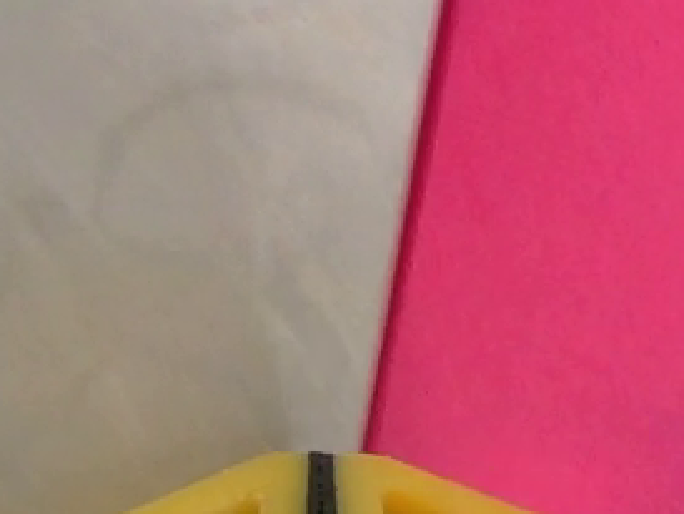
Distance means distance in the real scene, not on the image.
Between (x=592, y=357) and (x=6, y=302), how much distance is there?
68mm

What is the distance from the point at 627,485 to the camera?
12.6 cm

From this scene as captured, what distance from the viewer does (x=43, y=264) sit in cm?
8.3

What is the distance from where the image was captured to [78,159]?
8.2 cm

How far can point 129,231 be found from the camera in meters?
0.086

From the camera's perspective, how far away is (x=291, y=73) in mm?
90

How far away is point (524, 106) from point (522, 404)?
34mm

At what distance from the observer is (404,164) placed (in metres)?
0.099

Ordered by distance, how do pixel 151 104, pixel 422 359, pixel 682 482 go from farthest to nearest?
1. pixel 682 482
2. pixel 422 359
3. pixel 151 104

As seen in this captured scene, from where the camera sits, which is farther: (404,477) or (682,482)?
(682,482)

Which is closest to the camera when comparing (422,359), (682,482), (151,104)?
(151,104)

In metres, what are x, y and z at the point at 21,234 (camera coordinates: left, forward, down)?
(0.027, 0.082, -0.002)

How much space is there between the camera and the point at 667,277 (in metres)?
0.121

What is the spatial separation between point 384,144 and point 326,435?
0.030m

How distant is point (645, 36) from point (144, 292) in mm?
63

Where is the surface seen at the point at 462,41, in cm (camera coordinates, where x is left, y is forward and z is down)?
(-1.2, 9.8, -2.2)

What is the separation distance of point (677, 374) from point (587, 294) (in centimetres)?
2.0

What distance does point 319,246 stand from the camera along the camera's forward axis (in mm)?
96

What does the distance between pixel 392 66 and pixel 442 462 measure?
0.143 ft

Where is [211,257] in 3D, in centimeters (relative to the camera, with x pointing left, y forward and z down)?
(1.2, 9.1, 0.0)

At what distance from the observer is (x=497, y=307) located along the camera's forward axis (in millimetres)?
109

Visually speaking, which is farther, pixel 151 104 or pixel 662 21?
pixel 662 21

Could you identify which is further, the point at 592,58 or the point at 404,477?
the point at 592,58
